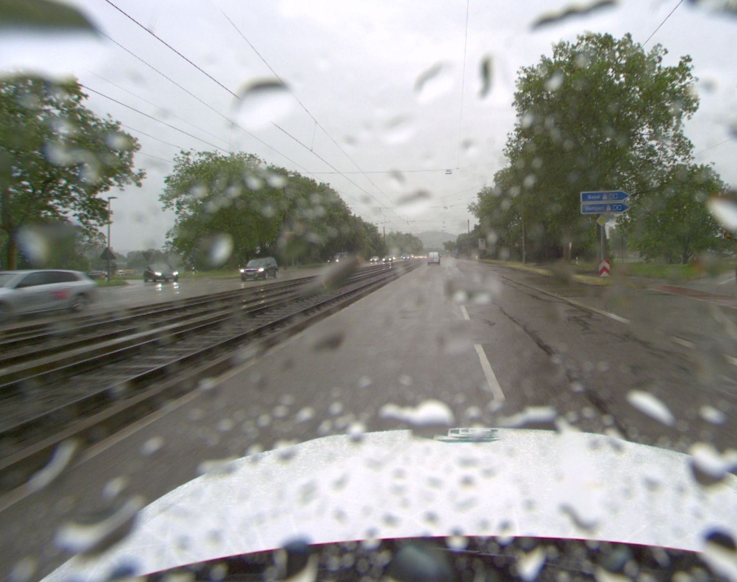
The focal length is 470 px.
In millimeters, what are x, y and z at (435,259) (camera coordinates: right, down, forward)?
(9687, -4302, 64101)

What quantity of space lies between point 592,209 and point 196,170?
4512 cm

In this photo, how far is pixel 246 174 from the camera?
51449 millimetres

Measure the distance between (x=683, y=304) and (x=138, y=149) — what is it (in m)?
31.9

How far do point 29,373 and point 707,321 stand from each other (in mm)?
12138

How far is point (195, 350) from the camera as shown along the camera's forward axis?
964 cm

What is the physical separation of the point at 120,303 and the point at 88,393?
13.3 m

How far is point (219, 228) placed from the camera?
176ft

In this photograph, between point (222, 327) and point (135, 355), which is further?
point (222, 327)

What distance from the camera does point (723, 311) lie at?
34.6 feet

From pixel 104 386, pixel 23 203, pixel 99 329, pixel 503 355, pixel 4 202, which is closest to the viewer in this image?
pixel 503 355

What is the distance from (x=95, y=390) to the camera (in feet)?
23.4

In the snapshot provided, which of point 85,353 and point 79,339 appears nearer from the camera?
point 85,353

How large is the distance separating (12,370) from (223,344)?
122 inches

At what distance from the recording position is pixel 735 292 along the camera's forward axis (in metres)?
15.2

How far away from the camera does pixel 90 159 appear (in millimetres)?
29295

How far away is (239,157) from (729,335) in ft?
190

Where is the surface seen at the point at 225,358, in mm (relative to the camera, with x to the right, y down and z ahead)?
(-2251, 1069, 8553)

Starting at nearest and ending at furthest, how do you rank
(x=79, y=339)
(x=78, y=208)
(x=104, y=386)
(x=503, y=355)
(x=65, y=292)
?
(x=503, y=355), (x=104, y=386), (x=79, y=339), (x=65, y=292), (x=78, y=208)

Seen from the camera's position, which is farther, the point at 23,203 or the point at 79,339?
the point at 23,203

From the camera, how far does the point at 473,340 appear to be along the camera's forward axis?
8.25 m

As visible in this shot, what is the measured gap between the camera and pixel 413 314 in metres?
12.0

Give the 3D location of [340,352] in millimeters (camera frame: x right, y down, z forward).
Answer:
(-356, 939, 7803)
